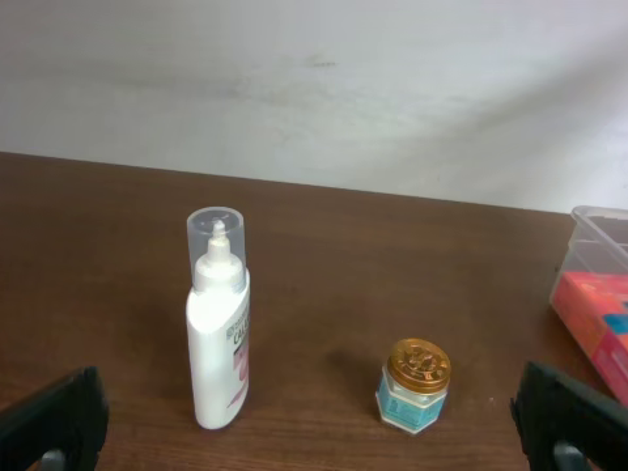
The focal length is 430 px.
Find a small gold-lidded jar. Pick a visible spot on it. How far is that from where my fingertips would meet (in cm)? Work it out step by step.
Where the fingertips would meet: at (312, 386), depth ≈ 9.5 cm
Small gold-lidded jar: at (411, 393), depth ≈ 26.3 cm
Ahead = object depth - fingertip depth = 26.3 - 9.5 = 16.8 cm
Right of the fingertips ≈ 6.0 cm
Down from the fingertips ≈ 6.4 cm
Total distance = √(ahead² + right² + down²) = √(16.8² + 6.0² + 6.4²) = 19.0 cm
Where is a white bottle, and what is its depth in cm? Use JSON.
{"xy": [219, 295], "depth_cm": 22.6}
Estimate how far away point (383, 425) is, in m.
0.285
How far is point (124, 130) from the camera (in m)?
0.616
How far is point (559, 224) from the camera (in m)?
0.597
